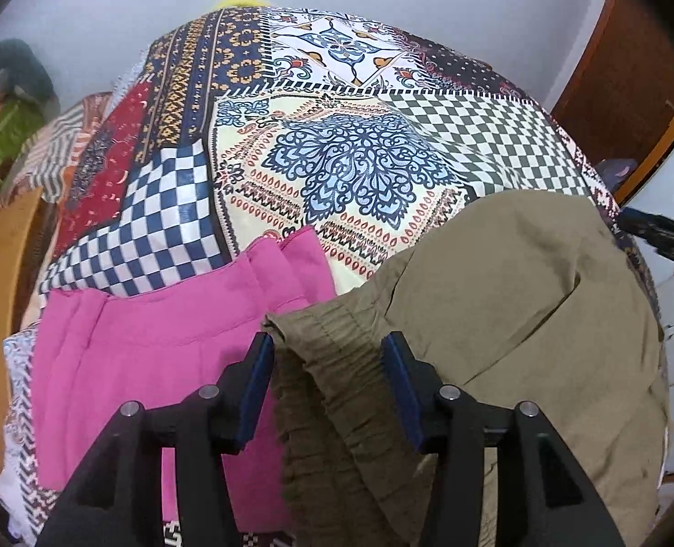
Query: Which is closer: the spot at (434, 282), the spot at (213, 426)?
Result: the spot at (213, 426)
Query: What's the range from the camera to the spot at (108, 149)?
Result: roughly 201mm
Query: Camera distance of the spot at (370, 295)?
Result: roughly 132mm
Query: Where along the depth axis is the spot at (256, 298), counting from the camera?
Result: roughly 152mm
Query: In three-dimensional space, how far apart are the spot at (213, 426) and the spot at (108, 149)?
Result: roughly 307mm
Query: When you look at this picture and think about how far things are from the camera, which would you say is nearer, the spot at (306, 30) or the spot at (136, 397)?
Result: the spot at (136, 397)
